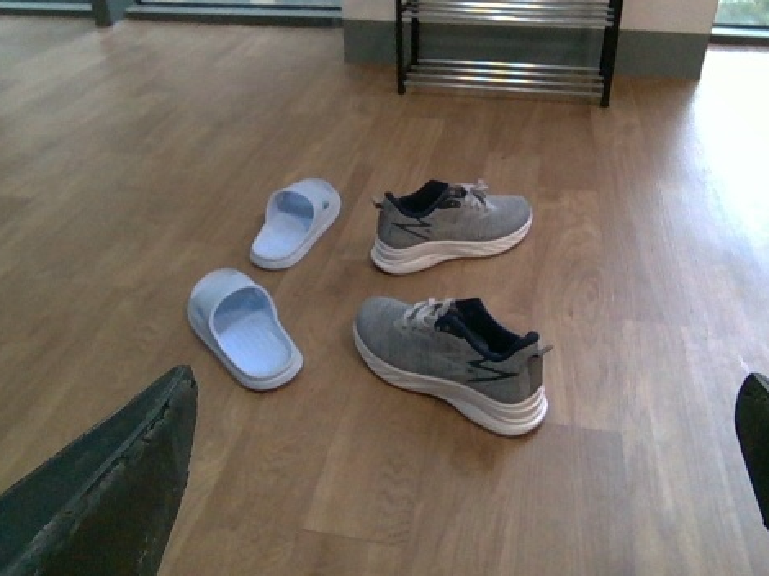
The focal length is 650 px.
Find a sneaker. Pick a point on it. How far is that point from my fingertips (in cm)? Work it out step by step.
Where the fingertips would meet: at (465, 389), depth ≈ 10.0 cm
Sneaker: at (449, 351), depth ≈ 75.1 cm
Ahead = object depth − fingertip depth = 75.1 − 10.0 = 65.1 cm
Right of the fingertips ≈ 3.2 cm
Down from the fingertips ≈ 10.1 cm
Straight-line distance = √(ahead² + right² + down²) = √(65.1² + 3.2² + 10.1²) = 66.0 cm
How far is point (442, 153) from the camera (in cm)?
135.5
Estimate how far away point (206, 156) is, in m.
1.354
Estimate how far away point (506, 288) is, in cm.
95.9
